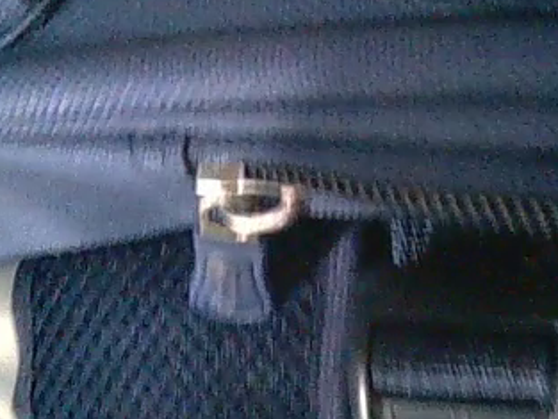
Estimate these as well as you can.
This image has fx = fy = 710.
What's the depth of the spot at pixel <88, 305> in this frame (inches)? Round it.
5
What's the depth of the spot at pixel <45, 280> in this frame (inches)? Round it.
5
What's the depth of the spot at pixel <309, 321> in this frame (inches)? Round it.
5
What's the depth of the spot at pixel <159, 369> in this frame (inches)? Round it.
5
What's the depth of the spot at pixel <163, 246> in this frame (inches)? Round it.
5
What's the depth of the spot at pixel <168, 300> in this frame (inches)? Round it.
5
